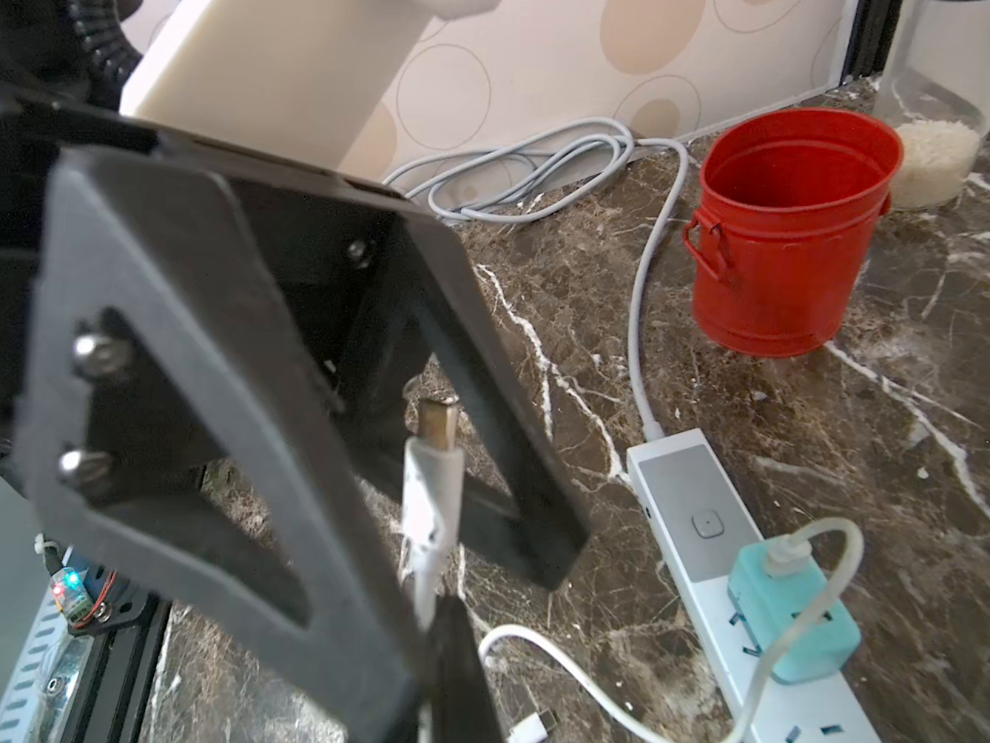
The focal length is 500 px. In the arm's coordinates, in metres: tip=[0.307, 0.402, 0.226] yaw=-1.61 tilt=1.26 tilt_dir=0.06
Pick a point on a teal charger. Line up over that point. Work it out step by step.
Teal charger: at (790, 617)
Where the gripper would land: (426, 628)
Offset right in the image ≈ 0.103 m
Offset up in the image ≈ 0.035 m
Image right, in the arm's axes = (cos(yaw), sin(yaw)) = (cos(-1.61), sin(-1.61)) = (-0.039, -0.999)
Image up, in the arm's axes = (-sin(yaw), cos(yaw)) = (0.999, -0.039)
Move = offset right × image right + offset up × image up = 0.103 × (-0.039, -0.999) + 0.035 × (0.999, -0.039) = (0.031, -0.104) m
Target = tip + move = (0.307, 0.402) + (0.031, -0.104) = (0.338, 0.298) m
Distance to move = √(0.031² + (-0.104)²) = 0.109 m
Lined up already (within 0.02 m)? 0.109 ≥ 0.02, so no
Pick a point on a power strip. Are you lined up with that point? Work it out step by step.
Power strip: at (808, 742)
Where the gripper would land: (426, 628)
Offset right in the image ≈ 0.104 m
Offset up in the image ≈ 0.005 m (as if seen from straight overhead; perspective puts the point's pixel below the landing spot)
Image right, in the arm's axes = (cos(yaw), sin(yaw)) = (cos(-1.61), sin(-1.61)) = (-0.039, -0.999)
Image up, in the arm's axes = (-sin(yaw), cos(yaw)) = (0.999, -0.039)
Move = offset right × image right + offset up × image up = 0.104 × (-0.039, -0.999) + 0.005 × (0.999, -0.039) = (0.001, -0.104) m
Target = tip + move = (0.307, 0.402) + (0.001, -0.104) = (0.308, 0.298) m
Distance to move = √(0.001² + (-0.104)²) = 0.104 m
Lined up (within 0.02 m)? 0.104 ≥ 0.02, so no
